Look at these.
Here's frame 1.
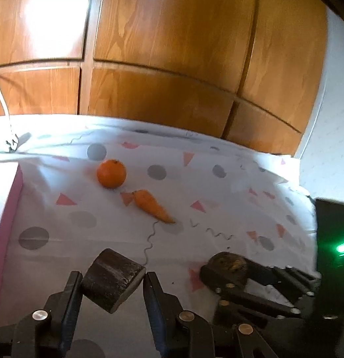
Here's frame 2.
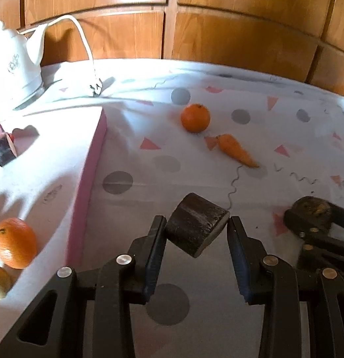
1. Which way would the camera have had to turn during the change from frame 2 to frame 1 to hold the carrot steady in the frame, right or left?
left
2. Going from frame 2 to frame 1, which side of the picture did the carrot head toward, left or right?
left
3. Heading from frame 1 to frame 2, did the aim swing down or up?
down
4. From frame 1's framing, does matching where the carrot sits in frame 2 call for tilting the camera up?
no
